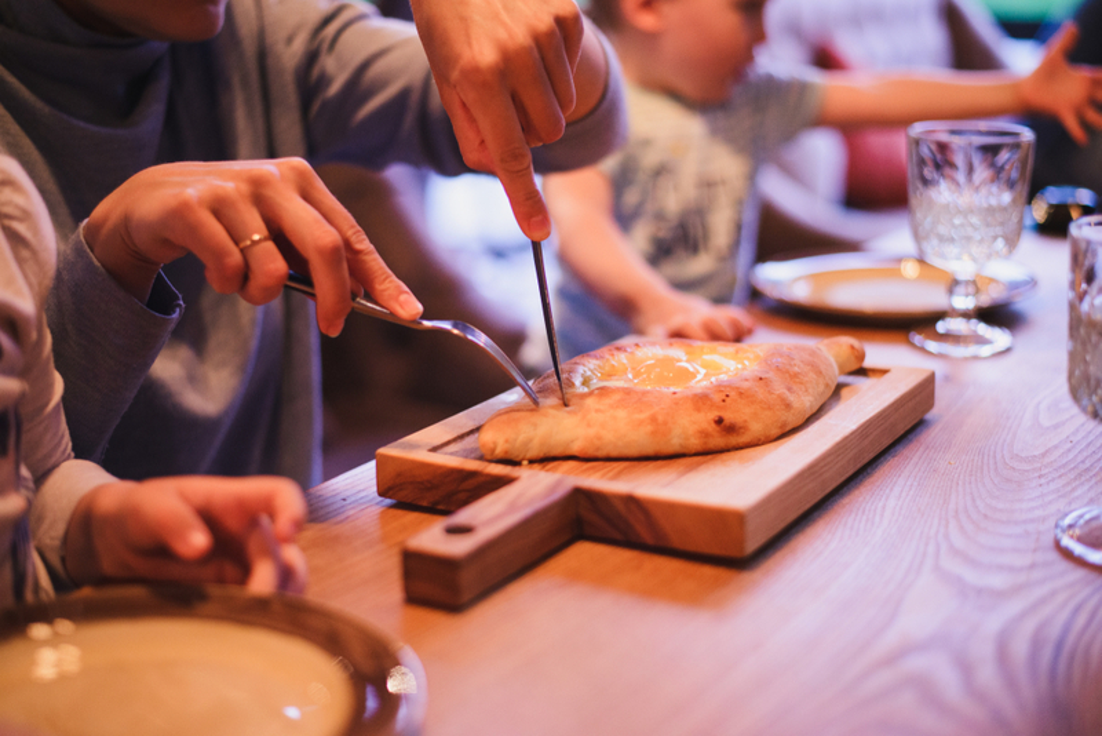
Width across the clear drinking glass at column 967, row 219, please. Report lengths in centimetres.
~8.2 cm.
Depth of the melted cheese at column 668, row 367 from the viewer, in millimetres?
~923 mm.
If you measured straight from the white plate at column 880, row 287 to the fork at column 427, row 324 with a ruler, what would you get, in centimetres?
~58.0 cm.
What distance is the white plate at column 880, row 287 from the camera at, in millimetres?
~1275 mm.
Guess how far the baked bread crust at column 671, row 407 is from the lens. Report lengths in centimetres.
~82.6 cm.
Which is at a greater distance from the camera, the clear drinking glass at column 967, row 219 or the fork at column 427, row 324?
The clear drinking glass.
